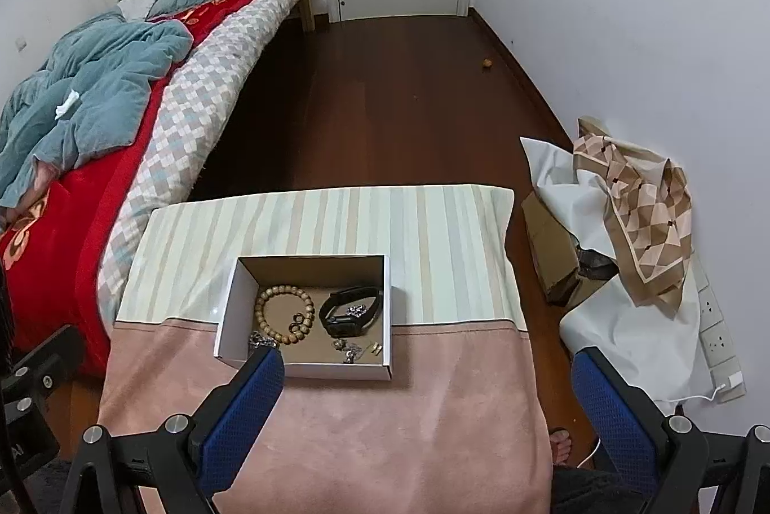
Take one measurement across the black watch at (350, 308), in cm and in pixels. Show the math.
Real size ≈ 5.6 cm
Endpoints: (349, 288), (353, 336)
Size in the image = √((353 − 349)² + (336 − 288)²) = 48 px
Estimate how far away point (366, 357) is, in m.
0.372
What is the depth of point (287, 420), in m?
0.326
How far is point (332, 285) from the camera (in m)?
0.407
